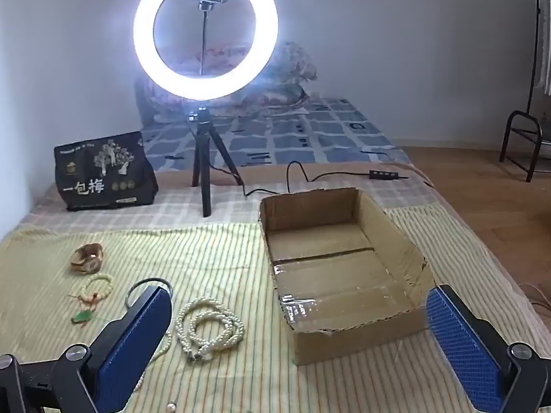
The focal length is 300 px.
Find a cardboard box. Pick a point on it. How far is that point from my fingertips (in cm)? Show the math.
Where the fingertips would meet: at (301, 283), depth ≈ 12.9 cm
Cardboard box: at (353, 284), depth ≈ 38.5 cm
Forward = object depth - fingertip depth = 38.5 - 12.9 = 25.6 cm
Right of the fingertips ≈ 7.1 cm
Down from the fingertips ≈ 7.6 cm
Straight-line distance = √(forward² + right² + down²) = √(25.6² + 7.1² + 7.6²) = 27.6 cm
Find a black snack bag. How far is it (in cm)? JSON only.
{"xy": [108, 172], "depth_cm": 54.8}
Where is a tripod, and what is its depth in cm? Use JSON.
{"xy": [205, 132], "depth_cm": 55.3}
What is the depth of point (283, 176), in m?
0.693
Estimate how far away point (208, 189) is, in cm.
56.5
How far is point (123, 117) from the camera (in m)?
1.056
